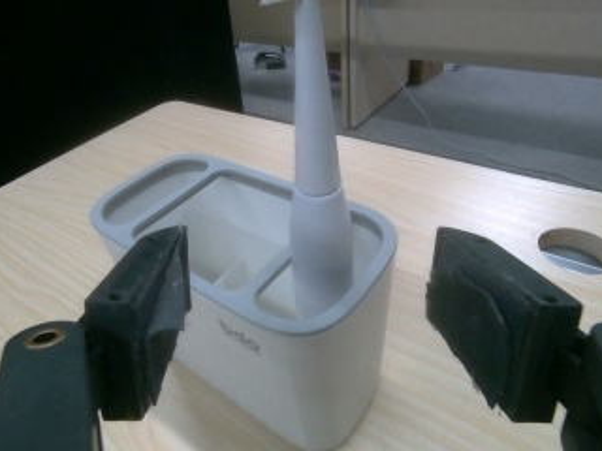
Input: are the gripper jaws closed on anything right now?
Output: No, they're open.
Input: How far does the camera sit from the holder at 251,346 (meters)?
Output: 0.157 meters
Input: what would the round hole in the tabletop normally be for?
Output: It's normally for passing cables through the desk.
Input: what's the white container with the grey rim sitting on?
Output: It's sitting on a light wood-grain tabletop.
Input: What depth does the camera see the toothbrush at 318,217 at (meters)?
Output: 0.137 meters
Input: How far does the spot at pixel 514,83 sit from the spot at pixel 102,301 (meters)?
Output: 2.828 meters
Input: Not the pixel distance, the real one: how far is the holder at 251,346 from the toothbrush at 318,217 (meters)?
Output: 0.059 meters
